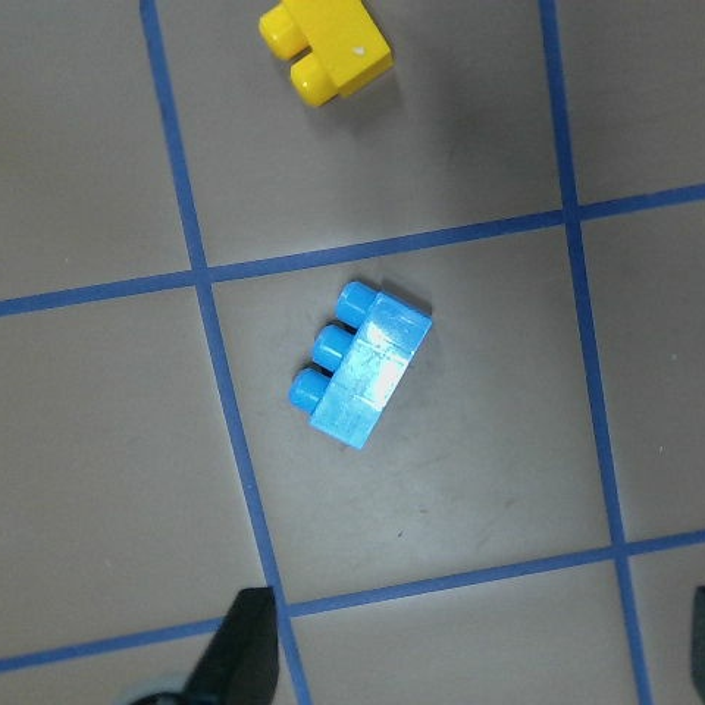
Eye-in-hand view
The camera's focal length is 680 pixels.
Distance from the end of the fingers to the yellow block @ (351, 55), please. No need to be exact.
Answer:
33 cm away.
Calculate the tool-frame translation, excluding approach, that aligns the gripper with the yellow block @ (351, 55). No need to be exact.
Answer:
It's 6 cm left and 20 cm up.
